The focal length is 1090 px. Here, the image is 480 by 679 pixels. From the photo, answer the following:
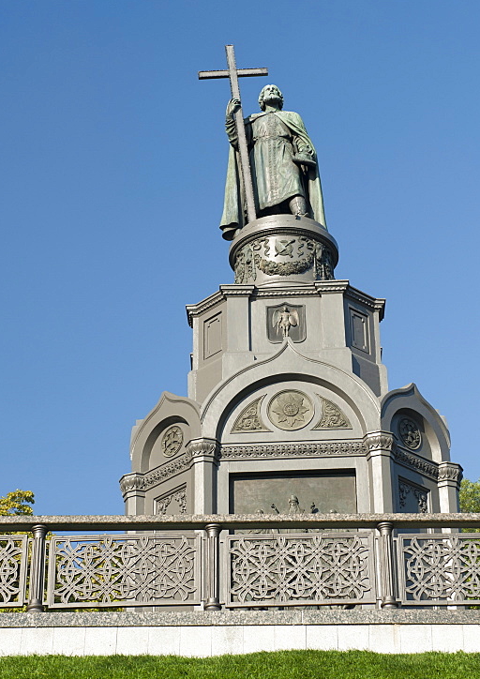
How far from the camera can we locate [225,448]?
16.1 meters

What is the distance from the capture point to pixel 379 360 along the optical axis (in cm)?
1788

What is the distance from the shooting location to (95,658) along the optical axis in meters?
10.2

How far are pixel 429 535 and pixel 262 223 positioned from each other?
881 cm

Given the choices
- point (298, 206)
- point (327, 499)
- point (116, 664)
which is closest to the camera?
point (116, 664)

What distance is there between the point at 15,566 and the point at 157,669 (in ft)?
7.03

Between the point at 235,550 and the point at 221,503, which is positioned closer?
the point at 235,550

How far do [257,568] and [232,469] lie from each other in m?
4.84

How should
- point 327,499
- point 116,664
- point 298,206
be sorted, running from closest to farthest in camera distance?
point 116,664 → point 327,499 → point 298,206

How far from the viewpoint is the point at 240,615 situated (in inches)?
423

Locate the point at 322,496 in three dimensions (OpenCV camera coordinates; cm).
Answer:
(117, 225, 1563)

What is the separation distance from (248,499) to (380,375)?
3300 millimetres

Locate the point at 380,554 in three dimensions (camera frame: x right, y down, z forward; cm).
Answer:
(143, 220, 1115)

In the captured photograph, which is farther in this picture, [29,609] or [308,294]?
[308,294]

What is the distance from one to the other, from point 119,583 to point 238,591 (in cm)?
121

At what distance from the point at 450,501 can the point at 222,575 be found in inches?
252

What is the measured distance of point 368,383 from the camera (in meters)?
17.3

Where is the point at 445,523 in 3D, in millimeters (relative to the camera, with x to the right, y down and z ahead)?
(2124, 1901, 11239)

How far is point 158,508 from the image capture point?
16.7 m

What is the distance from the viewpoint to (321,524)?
11.4m

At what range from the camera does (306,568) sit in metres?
11.1

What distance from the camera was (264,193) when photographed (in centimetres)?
1984

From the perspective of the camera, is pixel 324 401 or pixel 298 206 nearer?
pixel 324 401
